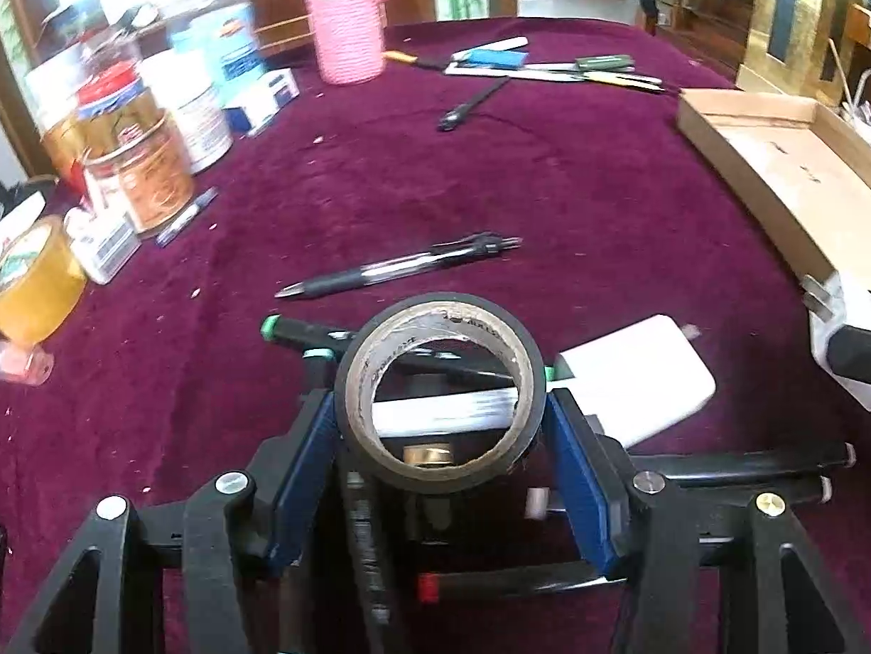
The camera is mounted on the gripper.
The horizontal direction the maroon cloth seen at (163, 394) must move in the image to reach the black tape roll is right.
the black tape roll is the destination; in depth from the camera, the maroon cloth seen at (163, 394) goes closer
